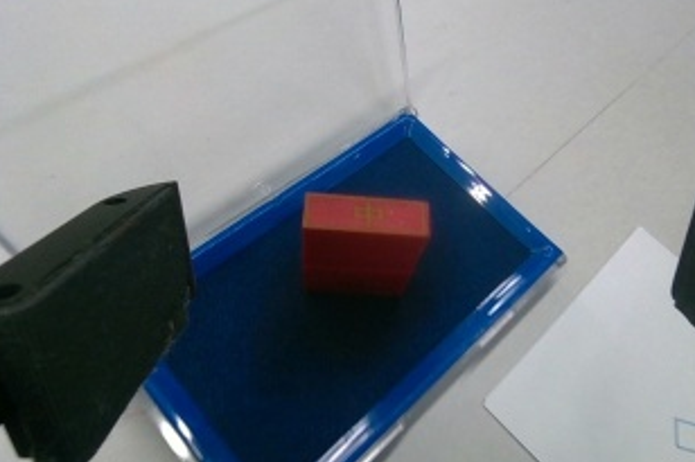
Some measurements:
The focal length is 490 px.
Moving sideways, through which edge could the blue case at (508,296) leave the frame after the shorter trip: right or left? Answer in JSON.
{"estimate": "right"}
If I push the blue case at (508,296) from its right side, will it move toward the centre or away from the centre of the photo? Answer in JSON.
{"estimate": "toward the centre"}
